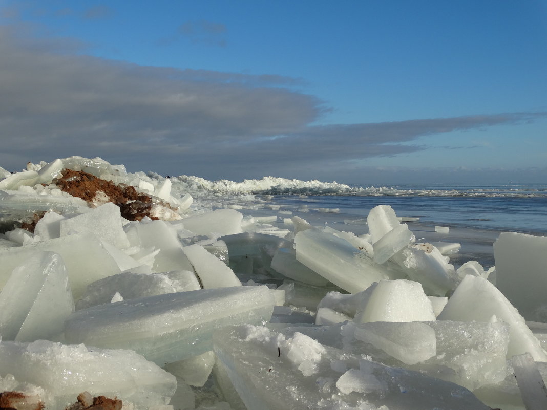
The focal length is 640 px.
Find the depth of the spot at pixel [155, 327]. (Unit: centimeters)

Approx. 250.0 centimeters

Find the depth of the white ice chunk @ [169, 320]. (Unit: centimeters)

Approx. 253.7 centimeters

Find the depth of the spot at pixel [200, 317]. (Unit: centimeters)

Approx. 261.8 centimeters

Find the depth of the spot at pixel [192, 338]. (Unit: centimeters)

Approx. 258.9 centimeters

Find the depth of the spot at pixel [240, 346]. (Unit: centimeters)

Approx. 235.5 centimeters

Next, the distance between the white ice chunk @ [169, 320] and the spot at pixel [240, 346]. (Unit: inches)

Approx. 13.7 inches

